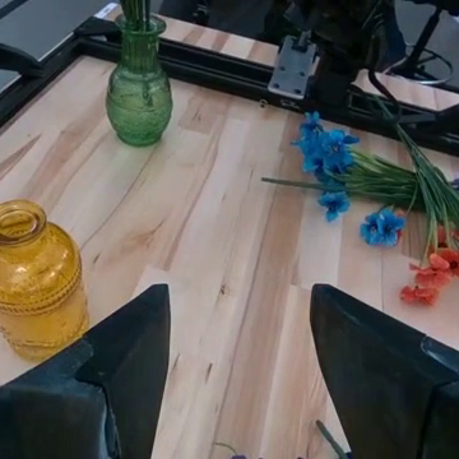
**Question:** If the green vase located at (138, 100) were slid straight toward the yellow vase located at (27, 259), would it move left or right across the image?
**Answer:** left

**Question:** To reach the green vase located at (138, 100) from the image centre, should the gripper move towards or away from the image's left edge?
**Answer:** towards

**Question:** From the camera's view, if the gripper moved a little rightward, would the space between it and the yellow vase located at (27, 259) get smaller or larger?
**Answer:** larger

**Question:** Pulled directly away from the camera, would the green vase located at (138, 100) lead the way ahead of the yellow vase located at (27, 259)?
**Answer:** yes

**Question:** If a depth map placed the yellow vase located at (27, 259) at the distance where the green vase located at (138, 100) really is, would the mapped distance for the yellow vase located at (27, 259) be too low or too high?
**Answer:** too high

**Question:** If this photo were flipped upside down, would the green vase located at (138, 100) appear below the yellow vase located at (27, 259)?
**Answer:** yes

